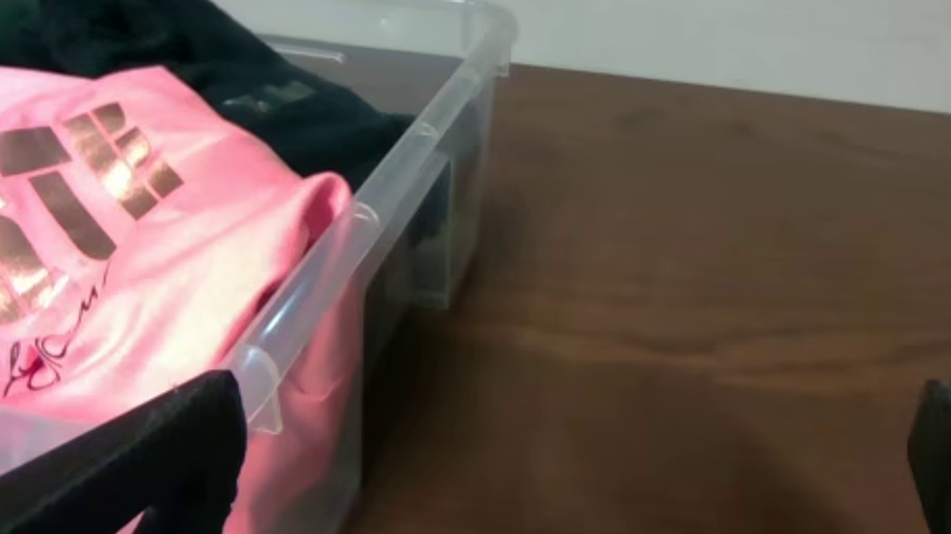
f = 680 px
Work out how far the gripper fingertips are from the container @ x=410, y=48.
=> about 29.4 cm
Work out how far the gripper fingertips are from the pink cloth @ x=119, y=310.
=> about 13.7 cm
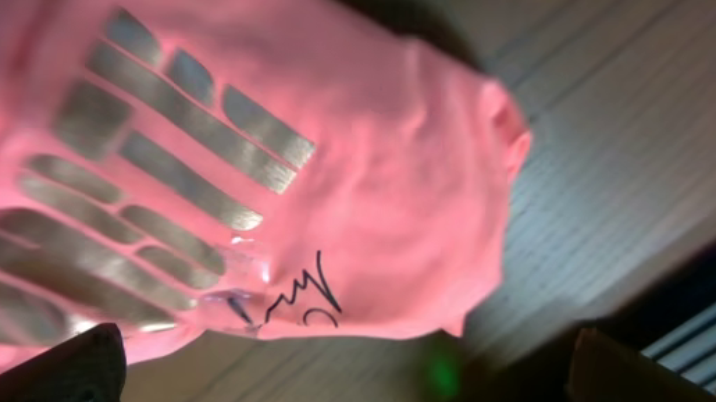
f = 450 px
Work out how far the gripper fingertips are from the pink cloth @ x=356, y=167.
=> about 5.8 cm
